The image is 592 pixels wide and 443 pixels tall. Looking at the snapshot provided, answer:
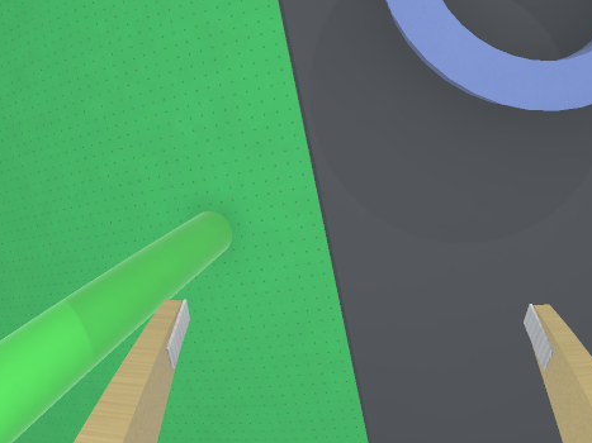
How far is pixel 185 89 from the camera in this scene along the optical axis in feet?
3.129

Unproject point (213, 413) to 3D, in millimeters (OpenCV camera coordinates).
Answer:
(-198, 453, 1139)

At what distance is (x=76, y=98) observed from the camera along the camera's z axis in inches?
39.90

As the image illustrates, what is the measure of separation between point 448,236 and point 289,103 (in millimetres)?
761

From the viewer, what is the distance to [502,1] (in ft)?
0.542

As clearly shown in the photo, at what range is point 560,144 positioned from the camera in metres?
0.173

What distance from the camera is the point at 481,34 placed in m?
0.170

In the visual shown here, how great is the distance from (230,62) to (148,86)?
0.589 feet

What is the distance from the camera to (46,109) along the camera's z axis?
40.88 inches

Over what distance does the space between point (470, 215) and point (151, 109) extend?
0.897 m

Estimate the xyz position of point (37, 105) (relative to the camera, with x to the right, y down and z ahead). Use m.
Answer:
(-0.591, -0.262, 1.042)

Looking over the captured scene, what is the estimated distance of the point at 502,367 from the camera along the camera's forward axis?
20.1 cm

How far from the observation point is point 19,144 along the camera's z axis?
1079mm

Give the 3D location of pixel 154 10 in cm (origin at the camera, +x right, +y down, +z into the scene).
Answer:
(-28.5, -41.7, 92.8)

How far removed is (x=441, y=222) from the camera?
19.2 cm
